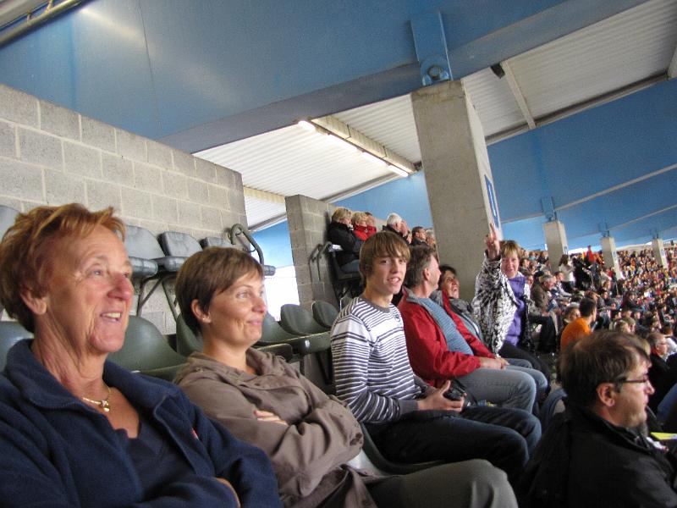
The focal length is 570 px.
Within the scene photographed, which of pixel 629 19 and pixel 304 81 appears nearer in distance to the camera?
pixel 304 81

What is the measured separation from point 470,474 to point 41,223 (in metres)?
1.06

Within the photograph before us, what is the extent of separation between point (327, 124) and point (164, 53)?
3.85 metres

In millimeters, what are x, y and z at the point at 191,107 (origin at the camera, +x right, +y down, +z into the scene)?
(-1571, -1562, 6141)

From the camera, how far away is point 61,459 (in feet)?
2.83

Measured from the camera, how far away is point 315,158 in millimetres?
11961

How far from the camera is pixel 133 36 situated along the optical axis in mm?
6473

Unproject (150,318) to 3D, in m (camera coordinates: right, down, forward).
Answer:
(-1.24, 0.43, 3.77)

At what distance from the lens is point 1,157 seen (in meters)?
3.04

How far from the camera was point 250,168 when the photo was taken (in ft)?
38.1

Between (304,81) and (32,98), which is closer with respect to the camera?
(32,98)

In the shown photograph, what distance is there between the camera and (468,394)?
2.39m

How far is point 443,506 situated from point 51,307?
95 cm

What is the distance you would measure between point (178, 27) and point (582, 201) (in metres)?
9.91

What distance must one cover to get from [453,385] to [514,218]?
1187 cm

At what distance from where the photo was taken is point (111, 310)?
1066mm

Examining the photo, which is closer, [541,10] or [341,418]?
[341,418]

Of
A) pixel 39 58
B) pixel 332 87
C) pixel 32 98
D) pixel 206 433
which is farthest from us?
pixel 39 58

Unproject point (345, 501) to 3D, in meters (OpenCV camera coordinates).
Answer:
(0.02, 0.56, 1.31)

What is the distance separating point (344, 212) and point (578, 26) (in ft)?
8.95

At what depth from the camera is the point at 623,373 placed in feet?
5.45

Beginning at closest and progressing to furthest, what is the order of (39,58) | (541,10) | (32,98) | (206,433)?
1. (206,433)
2. (32,98)
3. (541,10)
4. (39,58)

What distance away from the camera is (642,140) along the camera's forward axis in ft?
38.5
